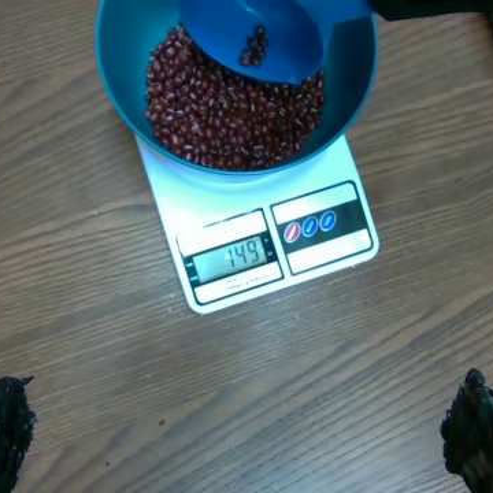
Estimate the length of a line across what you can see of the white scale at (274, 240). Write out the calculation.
True span ~ 15.2 cm
Edges: (164, 228), (356, 170)
Span in the image = sqrt((356 - 164)**2 + (228 - 170)**2) = 201 px
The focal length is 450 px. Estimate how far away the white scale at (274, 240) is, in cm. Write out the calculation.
Distance from the camera = focal length * true span / span in the image = 450 * 15.2 / 201 = 34.0 cm
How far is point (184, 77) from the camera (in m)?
0.305
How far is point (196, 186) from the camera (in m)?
0.333
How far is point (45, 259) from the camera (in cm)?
34.2
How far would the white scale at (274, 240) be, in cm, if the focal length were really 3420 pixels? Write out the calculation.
Distance from the camera = focal length * true span / span in the image = 3420 * 15.2 / 201 = 258.6 cm
